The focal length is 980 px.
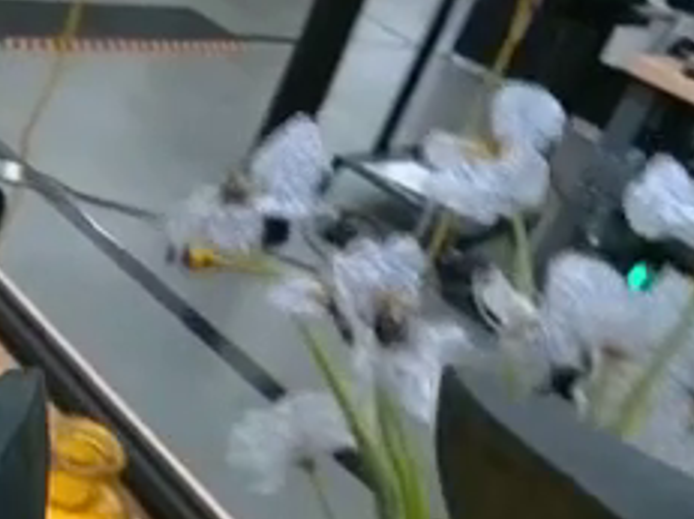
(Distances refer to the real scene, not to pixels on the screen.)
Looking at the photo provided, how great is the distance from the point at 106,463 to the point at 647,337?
0.227m

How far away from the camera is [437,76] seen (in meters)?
3.975

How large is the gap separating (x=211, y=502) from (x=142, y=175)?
253.5 centimetres

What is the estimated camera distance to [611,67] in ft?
9.678

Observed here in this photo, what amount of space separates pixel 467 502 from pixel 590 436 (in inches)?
0.62

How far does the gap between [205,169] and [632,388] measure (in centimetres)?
303.9

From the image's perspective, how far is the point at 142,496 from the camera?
533mm

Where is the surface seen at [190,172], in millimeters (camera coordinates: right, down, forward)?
(-517, -284, 3139)

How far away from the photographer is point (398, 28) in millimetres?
4691

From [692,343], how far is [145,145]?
120.83 inches

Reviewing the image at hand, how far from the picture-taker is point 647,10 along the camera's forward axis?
2762 mm

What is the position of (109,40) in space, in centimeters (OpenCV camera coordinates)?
(-99.4, -91.7, 394.0)

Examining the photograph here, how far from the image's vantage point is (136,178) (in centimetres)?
293.6

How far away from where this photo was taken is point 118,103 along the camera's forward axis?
3.394 meters

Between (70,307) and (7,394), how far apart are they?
7.353 feet

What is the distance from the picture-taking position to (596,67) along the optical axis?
2.957m

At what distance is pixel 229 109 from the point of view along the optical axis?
376.7 centimetres

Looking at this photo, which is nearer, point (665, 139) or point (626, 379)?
point (626, 379)

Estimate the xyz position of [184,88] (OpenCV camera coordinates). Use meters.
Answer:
(-0.646, -0.674, 3.770)
